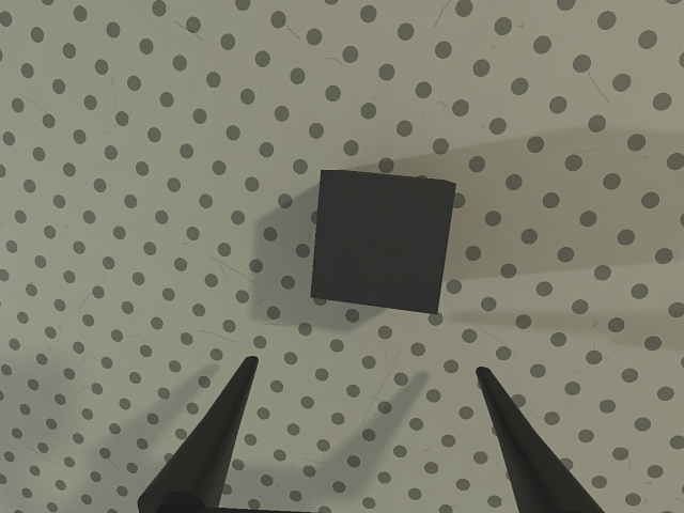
**the depth at the spot at pixel column 618, row 226? Answer in a sentence.**
Along the camera's viewing axis, the spot at pixel column 618, row 226 is 19.7 centimeters out.

**the block located at column 382, row 239 or the spot at pixel column 290, row 405 nearer to camera
Answer in a sentence.**
Of the block located at column 382, row 239 and the spot at pixel column 290, row 405, nearest the camera position is the block located at column 382, row 239.

**Depth-wise, which is further back, the spot at pixel column 294, row 112 or the spot at pixel column 397, row 261? Answer in a sentence.**
When the spot at pixel column 294, row 112 and the spot at pixel column 397, row 261 are compared by camera distance, the farther is the spot at pixel column 294, row 112.

